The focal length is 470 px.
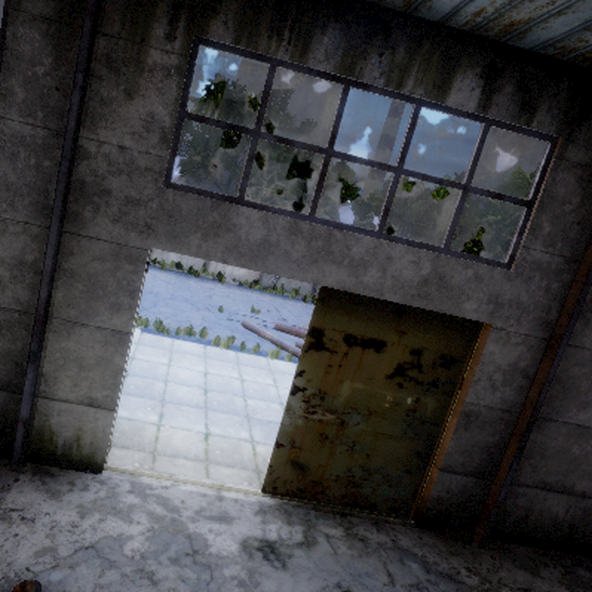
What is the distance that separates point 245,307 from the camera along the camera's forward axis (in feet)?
65.8

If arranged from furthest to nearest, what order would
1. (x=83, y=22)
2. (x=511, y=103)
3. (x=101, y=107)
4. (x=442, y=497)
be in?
(x=442, y=497), (x=511, y=103), (x=101, y=107), (x=83, y=22)

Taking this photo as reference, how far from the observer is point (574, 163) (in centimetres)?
771

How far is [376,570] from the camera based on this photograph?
302 inches

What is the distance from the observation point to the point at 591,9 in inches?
231

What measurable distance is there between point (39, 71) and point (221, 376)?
8.85 meters

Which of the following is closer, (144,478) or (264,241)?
(264,241)

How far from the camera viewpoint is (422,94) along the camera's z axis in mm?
6961

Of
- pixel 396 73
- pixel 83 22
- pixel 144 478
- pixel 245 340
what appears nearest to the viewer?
pixel 83 22

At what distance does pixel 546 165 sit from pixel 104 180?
662 centimetres

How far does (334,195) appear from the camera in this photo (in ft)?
98.5

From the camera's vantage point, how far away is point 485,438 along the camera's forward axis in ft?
28.8

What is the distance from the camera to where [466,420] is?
8600 millimetres

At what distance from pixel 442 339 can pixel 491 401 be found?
1.36 meters

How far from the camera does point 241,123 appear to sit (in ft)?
80.2

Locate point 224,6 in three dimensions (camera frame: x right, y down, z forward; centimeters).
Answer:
(-97, -389, 611)

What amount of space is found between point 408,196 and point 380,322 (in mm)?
19930

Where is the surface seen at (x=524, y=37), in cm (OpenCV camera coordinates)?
(306, -354, 678)

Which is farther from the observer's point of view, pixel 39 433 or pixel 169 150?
pixel 39 433

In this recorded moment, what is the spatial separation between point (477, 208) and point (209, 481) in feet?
82.0

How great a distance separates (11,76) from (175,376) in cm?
805

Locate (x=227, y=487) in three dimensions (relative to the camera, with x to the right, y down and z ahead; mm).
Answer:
(-1237, 3311, 8346)

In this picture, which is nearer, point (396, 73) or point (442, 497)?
point (396, 73)
